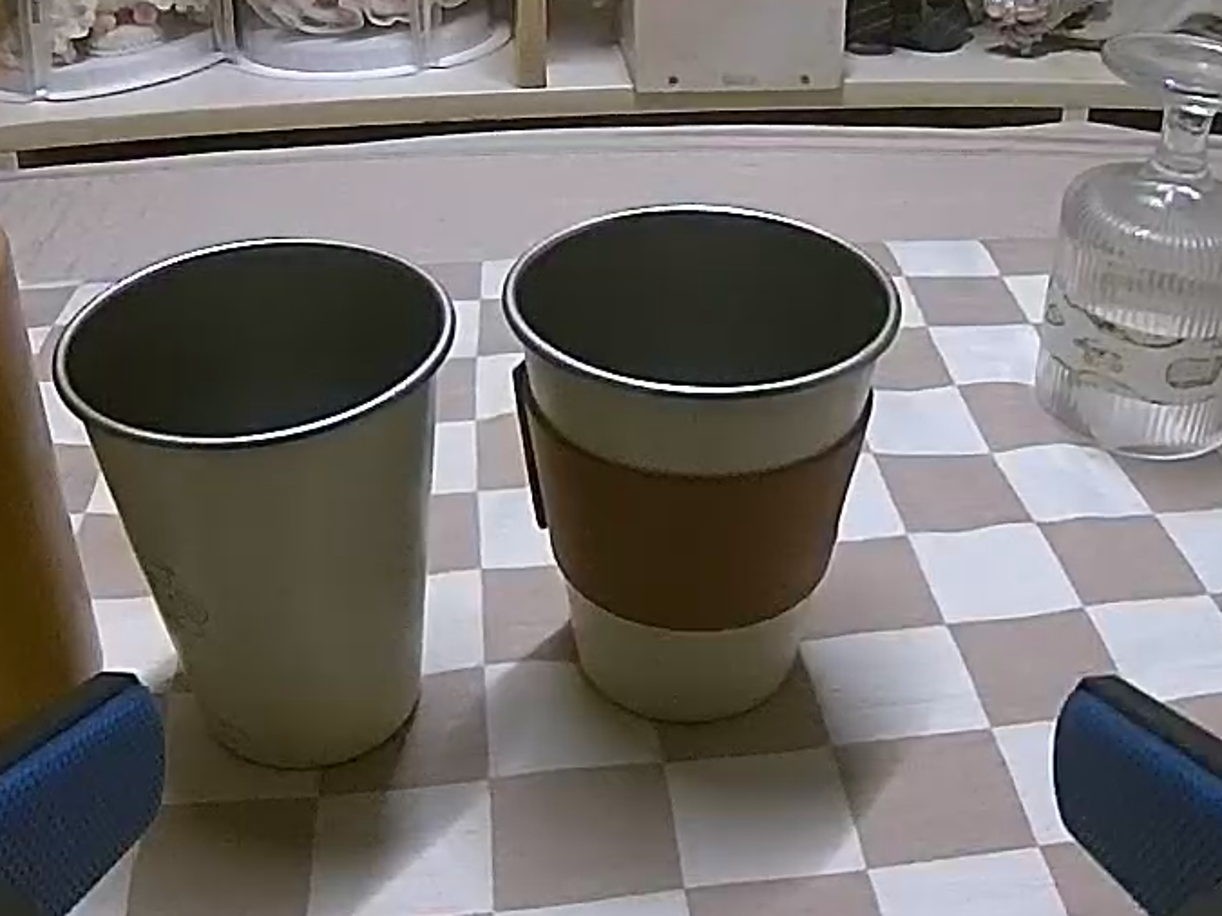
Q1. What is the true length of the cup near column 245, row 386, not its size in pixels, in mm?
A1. 117 mm

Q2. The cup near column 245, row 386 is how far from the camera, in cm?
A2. 31.0 cm

